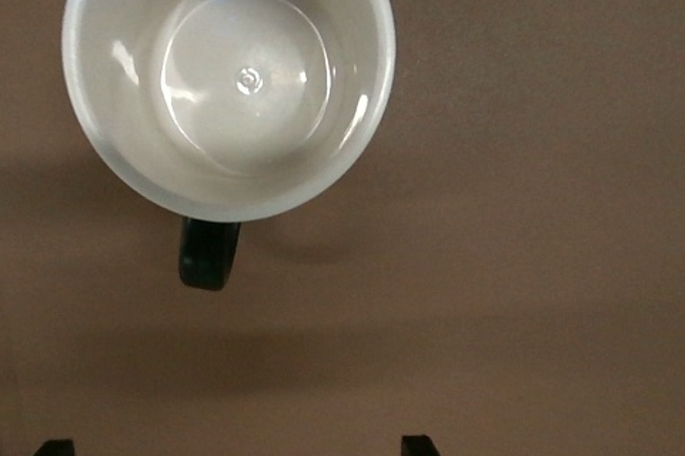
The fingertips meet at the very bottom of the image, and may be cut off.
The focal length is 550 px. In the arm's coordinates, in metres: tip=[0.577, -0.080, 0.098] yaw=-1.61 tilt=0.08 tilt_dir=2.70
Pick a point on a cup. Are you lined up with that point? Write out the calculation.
Cup: at (230, 39)
Going straight down, the gripper lands at: (258, 329)
Gap right in the image ~ -0.009 m
Gap up in the image ~ 0.131 m
Image right, in the arm's axes = (cos(yaw), sin(yaw)) = (cos(-1.61), sin(-1.61)) = (-0.039, -0.999)
Image up, in the arm's axes = (-sin(yaw), cos(yaw)) = (0.999, -0.039)
Move = gap right * image right + gap up * image up = -0.009 * (-0.039, -0.999) + 0.131 * (0.999, -0.039) = (0.131, 0.004) m
New position = tip + move = (0.577, -0.080) + (0.131, 0.004) = (0.708, -0.076) m
Distance to move = sqrt(0.131**2 + 0.004**2) = 0.131 m
Lined up (within 0.02 m)? 0.131 >= 0.02, so no
